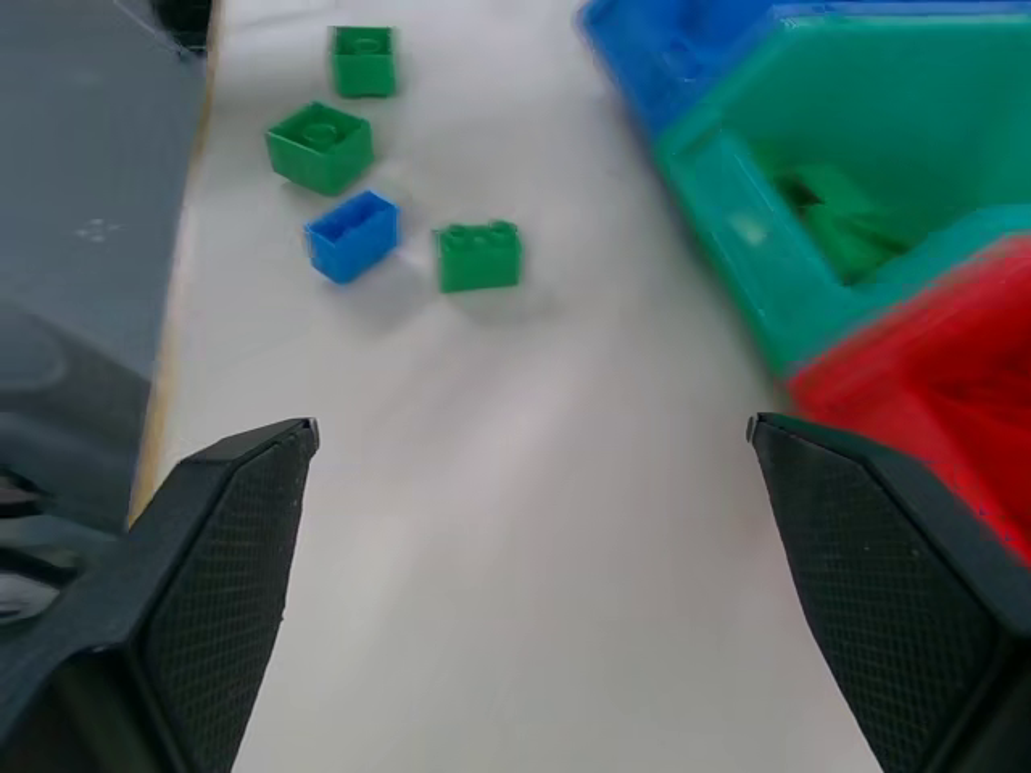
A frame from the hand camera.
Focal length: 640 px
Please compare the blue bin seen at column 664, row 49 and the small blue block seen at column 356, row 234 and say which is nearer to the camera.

the small blue block

